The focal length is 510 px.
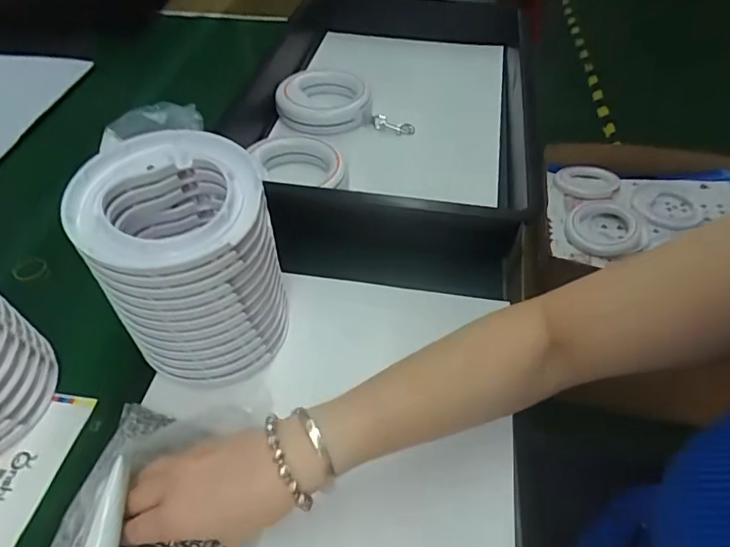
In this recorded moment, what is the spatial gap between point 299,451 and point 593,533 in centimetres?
26.2

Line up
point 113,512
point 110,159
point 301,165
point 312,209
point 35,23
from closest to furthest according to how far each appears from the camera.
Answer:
1. point 113,512
2. point 110,159
3. point 312,209
4. point 301,165
5. point 35,23

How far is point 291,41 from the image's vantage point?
3.409ft

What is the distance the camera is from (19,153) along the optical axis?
3.392ft

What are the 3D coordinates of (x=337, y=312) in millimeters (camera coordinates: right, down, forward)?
(-28, 40, 526)

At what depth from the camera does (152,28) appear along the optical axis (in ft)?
3.480

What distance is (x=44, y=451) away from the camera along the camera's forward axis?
0.419 meters

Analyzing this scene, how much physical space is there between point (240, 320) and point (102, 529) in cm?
16.1

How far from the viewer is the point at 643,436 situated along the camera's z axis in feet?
1.364

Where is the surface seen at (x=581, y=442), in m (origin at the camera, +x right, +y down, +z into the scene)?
(0.179, 0.139, 0.420)

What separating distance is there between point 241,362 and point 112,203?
16.3 centimetres

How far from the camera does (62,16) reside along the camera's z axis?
39.48 inches

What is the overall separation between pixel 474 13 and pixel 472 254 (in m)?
0.502

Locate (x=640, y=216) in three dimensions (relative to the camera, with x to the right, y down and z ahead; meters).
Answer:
(0.520, -0.107, 0.961)

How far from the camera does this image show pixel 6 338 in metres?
0.409

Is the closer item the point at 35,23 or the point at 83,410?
the point at 83,410

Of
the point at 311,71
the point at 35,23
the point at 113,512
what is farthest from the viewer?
the point at 35,23

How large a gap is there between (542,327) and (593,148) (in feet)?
2.975

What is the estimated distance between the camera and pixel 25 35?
102.0cm

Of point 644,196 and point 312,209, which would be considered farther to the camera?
point 644,196

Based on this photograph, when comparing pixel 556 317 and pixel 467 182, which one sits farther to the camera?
pixel 467 182

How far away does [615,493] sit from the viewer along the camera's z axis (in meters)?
0.410

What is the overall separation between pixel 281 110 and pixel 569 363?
0.525 meters
